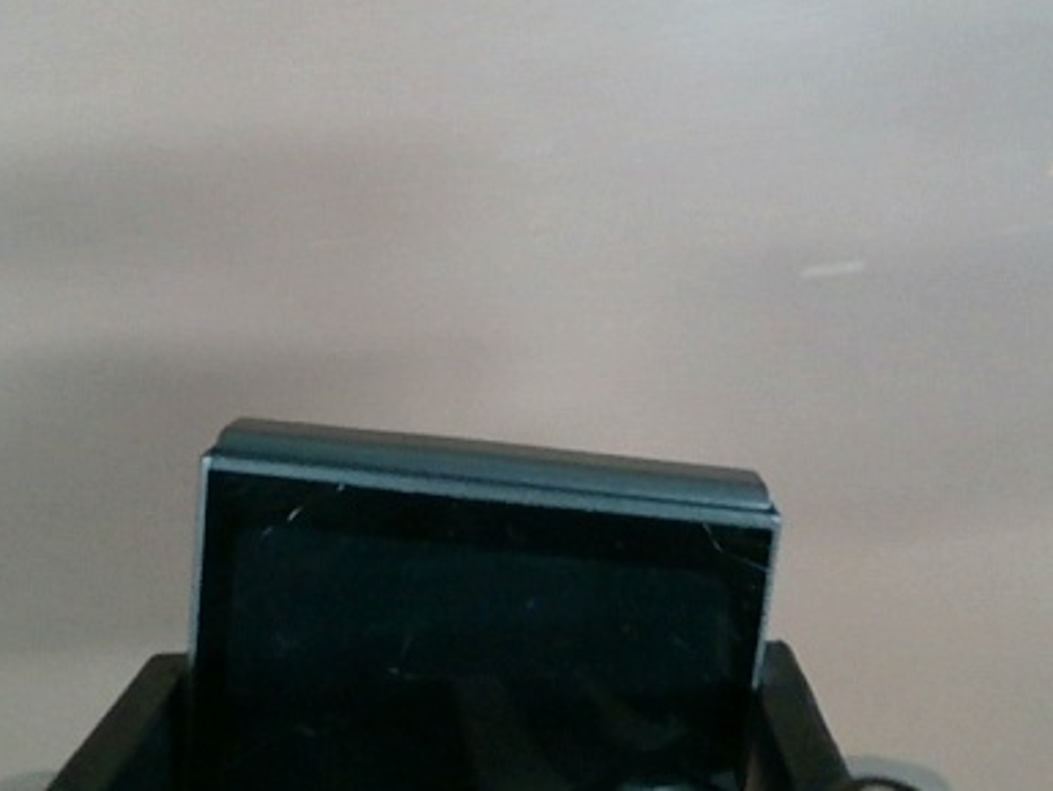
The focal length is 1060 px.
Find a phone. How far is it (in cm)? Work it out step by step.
Position in the image: (474, 658)
Edges: (191, 681), (748, 721)
Apparent size = √((748 − 191)² + (721 − 681)²) = 558 px
Actual size ≈ 7.2 cm
Depth = focal length × actual size / apparent size = 1060 × 7.2 / 558 = 13.7 cm
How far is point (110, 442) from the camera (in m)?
0.298
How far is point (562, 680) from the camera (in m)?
0.134
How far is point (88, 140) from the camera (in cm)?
28.1
